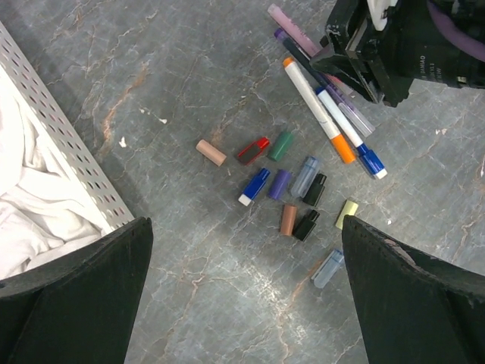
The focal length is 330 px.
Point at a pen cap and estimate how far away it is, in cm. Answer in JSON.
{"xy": [286, 138], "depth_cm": 32.9}
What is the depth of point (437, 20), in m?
0.181
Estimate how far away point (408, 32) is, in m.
0.197
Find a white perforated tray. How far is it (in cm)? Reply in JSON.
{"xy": [9, 54], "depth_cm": 29.1}
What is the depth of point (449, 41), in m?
0.178
